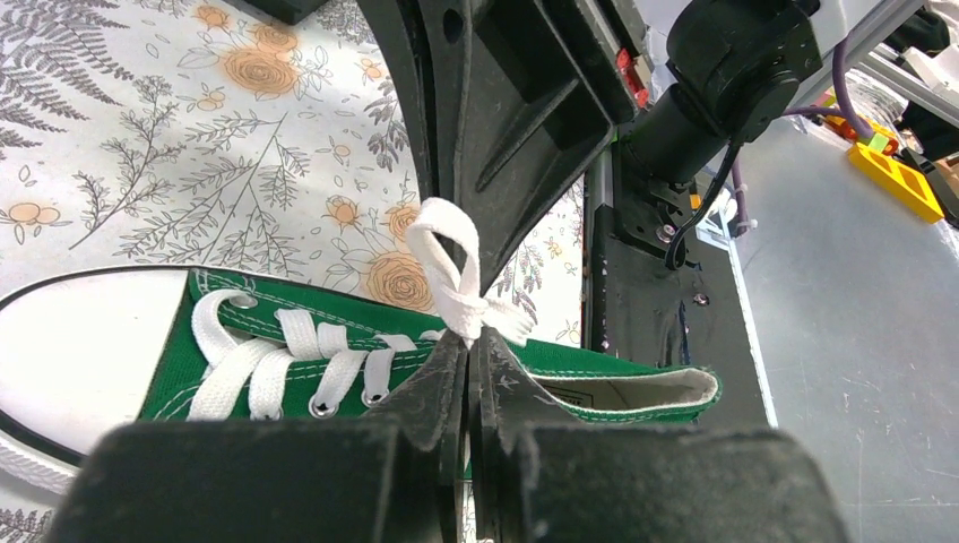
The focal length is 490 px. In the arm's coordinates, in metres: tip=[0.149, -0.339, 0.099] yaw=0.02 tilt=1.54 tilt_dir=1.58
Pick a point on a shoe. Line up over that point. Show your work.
Shoe: at (138, 344)
Spot straight below the gripper: (401, 435)
Gap right in the picture ≈ -0.098 m
Gap up in the picture ≈ 0.001 m
Picture right, in the arm's axes = (cos(yaw), sin(yaw)) = (cos(0.02), sin(0.02)) = (1.000, 0.020)
Picture up, in the arm's axes = (-sin(yaw), cos(yaw)) = (-0.020, 1.000)
Move = gap right * picture right + gap up * picture up = -0.098 * (1.000, 0.020) + 0.001 * (-0.020, 1.000) = (-0.098, -0.001) m
Goal = tip + move = (0.149, -0.339) + (-0.098, -0.001) = (0.051, -0.340) m
Distance to move = sqrt((-0.098)^2 + (-0.001)^2) = 0.098 m
Already lined up (within 0.02 m)? 0.098 >= 0.02, so no
